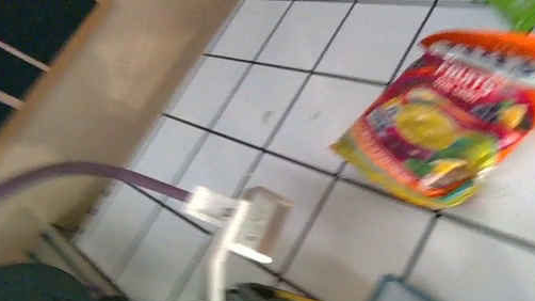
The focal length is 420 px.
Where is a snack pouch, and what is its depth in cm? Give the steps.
Location: (469, 99)
Edge pixels: (380, 185), (527, 35)
Size in the image = √((527 − 380)² + (185 − 35)²) = 210 px
True size ≈ 15.3 cm
Distance from the camera = focal length × true size / size in the image = 420 × 15.3 / 210 = 30.6 cm
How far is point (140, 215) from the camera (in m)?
0.486
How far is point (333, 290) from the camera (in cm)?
32.5
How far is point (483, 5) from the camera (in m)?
0.377
